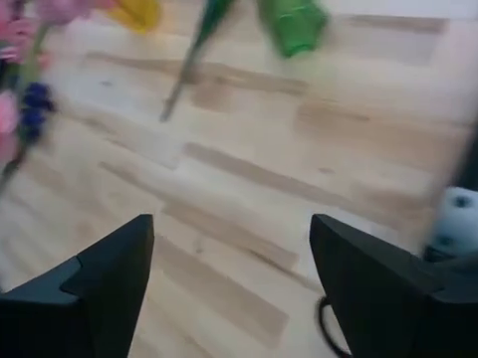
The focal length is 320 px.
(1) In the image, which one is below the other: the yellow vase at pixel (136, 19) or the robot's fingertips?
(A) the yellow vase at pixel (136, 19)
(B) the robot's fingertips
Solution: (B)
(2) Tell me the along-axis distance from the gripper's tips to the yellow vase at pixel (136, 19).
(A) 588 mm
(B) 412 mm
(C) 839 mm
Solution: (B)
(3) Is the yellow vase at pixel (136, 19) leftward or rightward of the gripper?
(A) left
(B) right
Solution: (A)
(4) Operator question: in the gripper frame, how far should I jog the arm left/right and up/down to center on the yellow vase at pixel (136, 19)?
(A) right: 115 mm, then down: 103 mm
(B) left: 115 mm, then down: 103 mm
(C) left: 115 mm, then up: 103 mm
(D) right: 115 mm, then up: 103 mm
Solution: (C)
